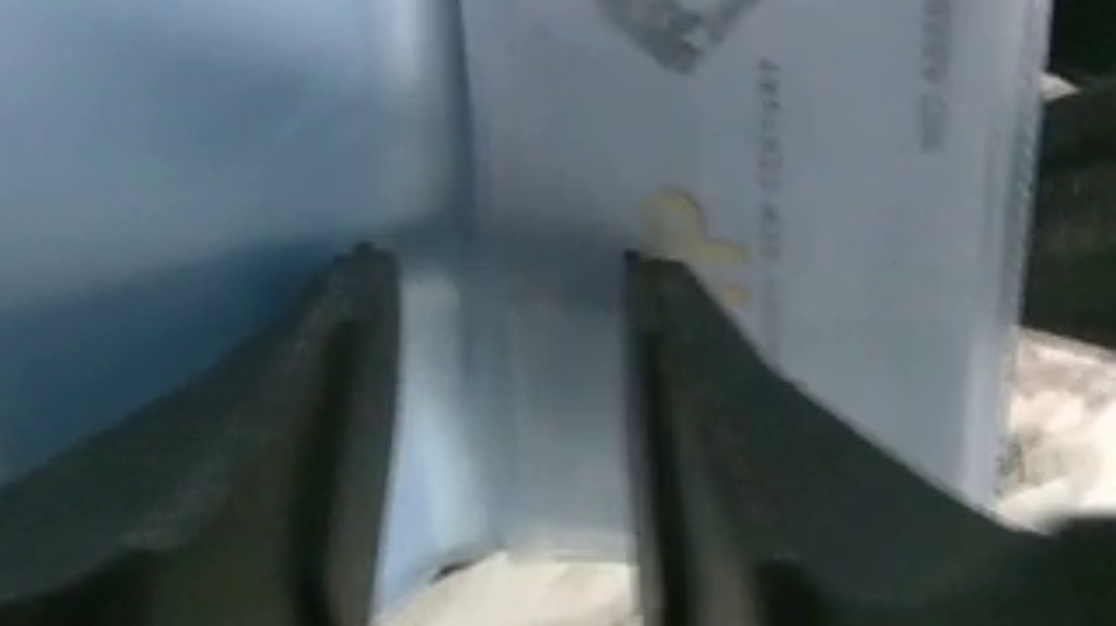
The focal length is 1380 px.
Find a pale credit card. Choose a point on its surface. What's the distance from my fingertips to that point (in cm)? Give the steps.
Where the fingertips would meet: at (505, 289), depth ≈ 14.9 cm
Pale credit card: at (753, 47), depth ≈ 13.1 cm
Ahead = object depth - fingertip depth = 13.1 - 14.9 = -1.8 cm
Right of the fingertips ≈ 2.4 cm
Down from the fingertips ≈ -2.5 cm
Distance = √(ahead² + right² + down²) = √((-1.8)² + 2.4² + (-2.5)²) = 3.9 cm
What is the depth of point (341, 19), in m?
0.14
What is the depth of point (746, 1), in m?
0.13
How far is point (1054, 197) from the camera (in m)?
0.13
